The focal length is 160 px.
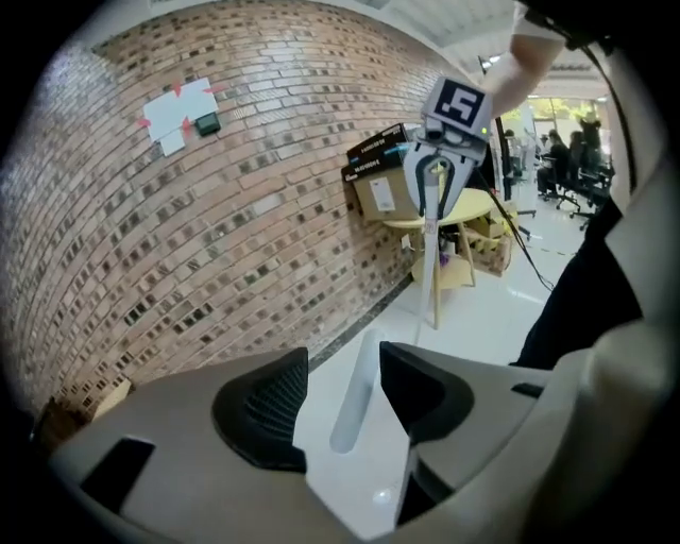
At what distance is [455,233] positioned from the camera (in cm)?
118.8

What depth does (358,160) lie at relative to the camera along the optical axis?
2.065 feet

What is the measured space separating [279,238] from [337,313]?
57.1 cm

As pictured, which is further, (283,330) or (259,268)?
(283,330)

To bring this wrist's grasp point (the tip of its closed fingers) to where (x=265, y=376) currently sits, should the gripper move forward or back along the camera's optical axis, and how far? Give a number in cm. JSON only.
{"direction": "back", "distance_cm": 5.8}

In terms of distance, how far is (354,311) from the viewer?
105.5 centimetres

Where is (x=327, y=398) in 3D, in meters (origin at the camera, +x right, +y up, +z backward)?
(-0.085, -0.765, -0.779)

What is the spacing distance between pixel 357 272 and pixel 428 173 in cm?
80.5

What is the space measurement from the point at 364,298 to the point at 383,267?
9.83 inches

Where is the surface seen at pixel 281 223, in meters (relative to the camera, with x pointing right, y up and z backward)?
(-0.271, 0.197, -0.669)

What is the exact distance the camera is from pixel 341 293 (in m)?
0.96

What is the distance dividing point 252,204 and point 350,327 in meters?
0.92

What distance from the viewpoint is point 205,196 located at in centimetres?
47.4

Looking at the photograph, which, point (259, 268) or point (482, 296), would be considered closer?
point (259, 268)

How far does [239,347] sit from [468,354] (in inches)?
47.93

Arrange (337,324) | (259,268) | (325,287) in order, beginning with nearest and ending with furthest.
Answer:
(259,268) < (325,287) < (337,324)

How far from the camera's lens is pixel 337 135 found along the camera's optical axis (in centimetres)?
68.5

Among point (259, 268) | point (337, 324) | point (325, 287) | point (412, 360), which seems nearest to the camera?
point (412, 360)

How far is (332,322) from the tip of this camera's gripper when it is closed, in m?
0.91

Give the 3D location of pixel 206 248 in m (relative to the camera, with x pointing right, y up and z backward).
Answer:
(-0.540, 0.079, -0.524)

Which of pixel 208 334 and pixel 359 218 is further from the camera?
pixel 359 218

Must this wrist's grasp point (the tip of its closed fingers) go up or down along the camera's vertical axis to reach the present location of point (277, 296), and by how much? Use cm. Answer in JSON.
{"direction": "down", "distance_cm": 8.8}

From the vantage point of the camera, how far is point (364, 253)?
979mm

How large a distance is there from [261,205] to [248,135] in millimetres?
309

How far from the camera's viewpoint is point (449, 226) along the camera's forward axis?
1311 millimetres

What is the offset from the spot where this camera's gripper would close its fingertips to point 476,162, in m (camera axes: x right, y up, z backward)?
(0.173, 0.197, -0.045)

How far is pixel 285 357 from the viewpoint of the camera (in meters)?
0.07
